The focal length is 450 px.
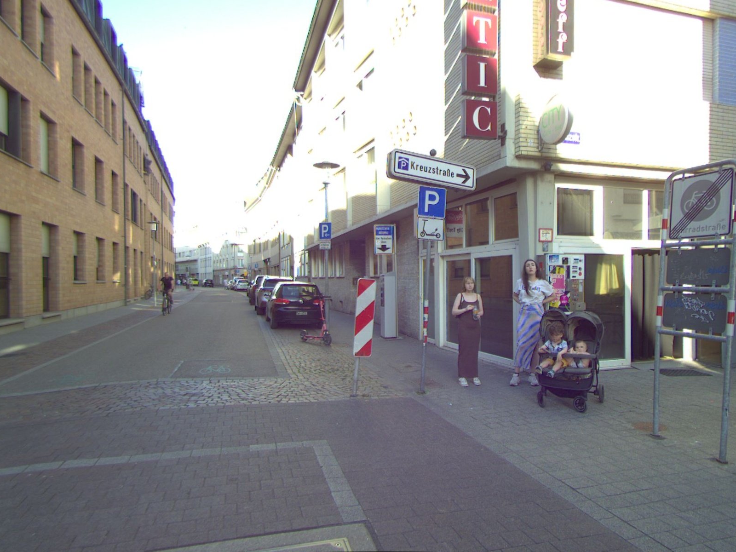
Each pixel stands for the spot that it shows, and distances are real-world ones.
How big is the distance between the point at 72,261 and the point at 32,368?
1468 cm

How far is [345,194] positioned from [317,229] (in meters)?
4.82

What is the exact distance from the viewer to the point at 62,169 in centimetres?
1849

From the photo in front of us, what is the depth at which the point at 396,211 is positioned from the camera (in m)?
11.5

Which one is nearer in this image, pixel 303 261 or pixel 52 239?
pixel 52 239

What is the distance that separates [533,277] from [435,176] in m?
2.01

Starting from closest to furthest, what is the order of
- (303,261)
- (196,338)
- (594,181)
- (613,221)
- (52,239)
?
(594,181)
(196,338)
(52,239)
(613,221)
(303,261)

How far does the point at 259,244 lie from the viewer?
207 feet

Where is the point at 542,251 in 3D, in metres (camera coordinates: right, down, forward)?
(2.62, -0.35, 6.70)

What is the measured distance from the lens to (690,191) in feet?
14.0

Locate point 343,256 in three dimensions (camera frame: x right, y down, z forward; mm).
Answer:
(-1041, -827, 19928)

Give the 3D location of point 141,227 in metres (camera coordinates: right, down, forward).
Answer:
(-18.15, -3.77, 37.19)

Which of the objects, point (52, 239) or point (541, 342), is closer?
point (541, 342)

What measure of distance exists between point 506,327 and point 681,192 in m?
3.95

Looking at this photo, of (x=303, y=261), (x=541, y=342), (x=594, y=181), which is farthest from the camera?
(x=303, y=261)

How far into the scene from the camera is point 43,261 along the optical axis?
17.6 metres

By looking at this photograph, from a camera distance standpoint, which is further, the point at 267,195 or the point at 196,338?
the point at 267,195

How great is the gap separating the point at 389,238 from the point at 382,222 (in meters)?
0.45

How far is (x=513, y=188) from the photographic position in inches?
286

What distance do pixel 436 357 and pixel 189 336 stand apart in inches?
251

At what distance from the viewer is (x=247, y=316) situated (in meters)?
17.2

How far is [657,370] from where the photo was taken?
7.03 m

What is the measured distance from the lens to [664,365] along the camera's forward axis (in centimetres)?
733
